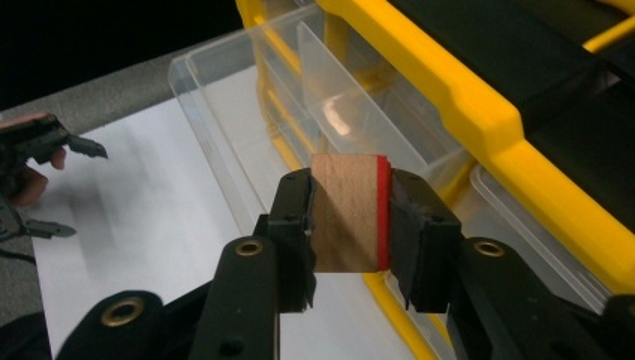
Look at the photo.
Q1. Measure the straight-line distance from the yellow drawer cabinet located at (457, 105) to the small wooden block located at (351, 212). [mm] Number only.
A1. 66

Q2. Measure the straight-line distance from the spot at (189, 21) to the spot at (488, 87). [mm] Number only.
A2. 1427

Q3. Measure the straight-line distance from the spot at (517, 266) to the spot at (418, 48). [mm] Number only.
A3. 104

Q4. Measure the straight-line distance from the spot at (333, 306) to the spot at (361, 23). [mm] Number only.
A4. 317

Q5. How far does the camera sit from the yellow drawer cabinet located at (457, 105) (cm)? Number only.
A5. 12.7

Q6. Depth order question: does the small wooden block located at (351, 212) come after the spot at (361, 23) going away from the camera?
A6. No

